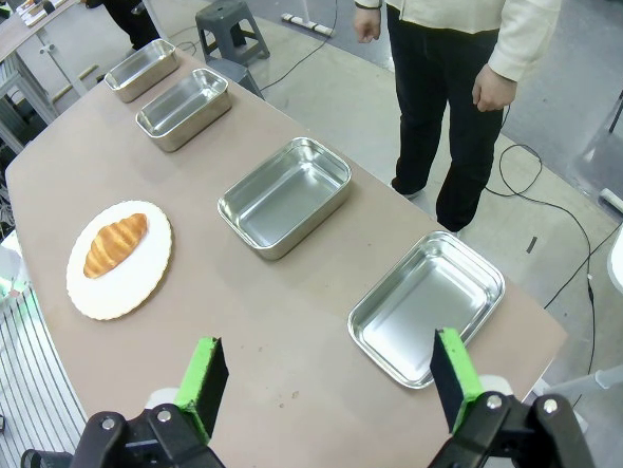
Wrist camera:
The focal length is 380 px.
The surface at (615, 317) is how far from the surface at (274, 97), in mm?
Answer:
2112mm.
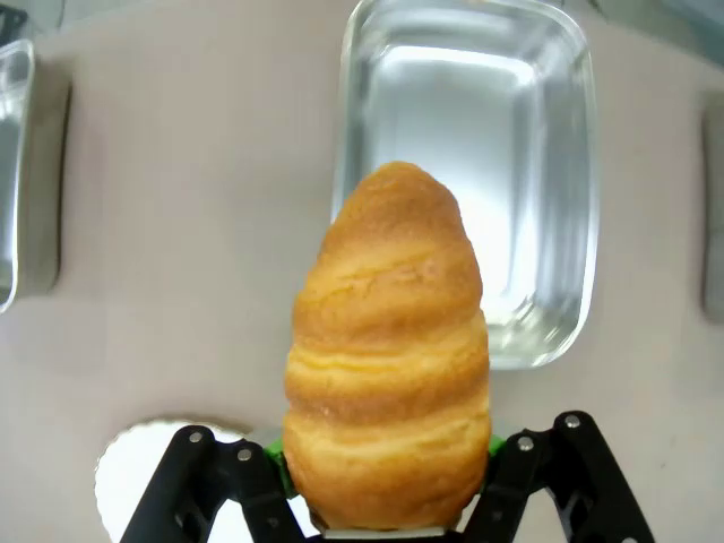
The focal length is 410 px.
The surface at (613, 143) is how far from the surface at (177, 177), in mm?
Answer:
288mm.
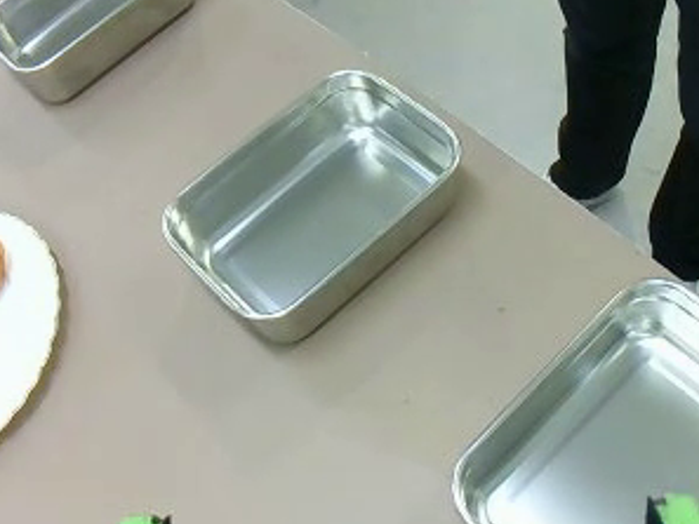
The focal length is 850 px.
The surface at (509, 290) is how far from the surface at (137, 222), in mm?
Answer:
283mm.
